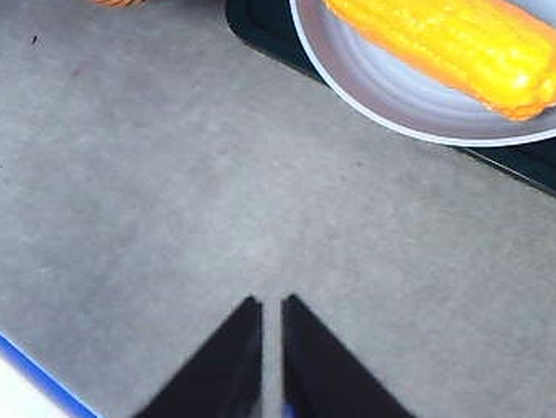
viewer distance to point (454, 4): 31.5 cm
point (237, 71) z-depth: 40.2 cm
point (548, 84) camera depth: 30.0 cm
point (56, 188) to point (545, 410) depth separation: 10.8 cm
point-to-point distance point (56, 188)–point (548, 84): 27.1 cm
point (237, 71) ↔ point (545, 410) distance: 22.2 cm
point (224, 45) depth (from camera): 40.8 cm
